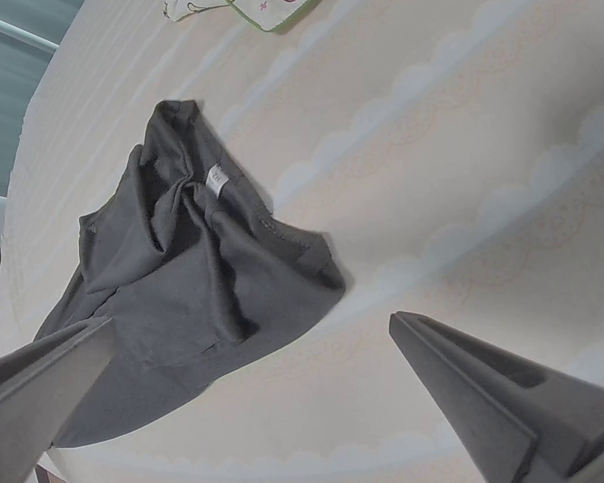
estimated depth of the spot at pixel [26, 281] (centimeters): 52.3
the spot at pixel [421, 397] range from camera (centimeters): 13.6
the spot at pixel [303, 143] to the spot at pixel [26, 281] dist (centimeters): 73.2
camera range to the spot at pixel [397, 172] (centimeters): 14.8
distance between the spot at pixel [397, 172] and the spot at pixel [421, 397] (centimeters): 10.6
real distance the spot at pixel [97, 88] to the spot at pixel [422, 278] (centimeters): 55.0
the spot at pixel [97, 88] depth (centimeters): 39.5
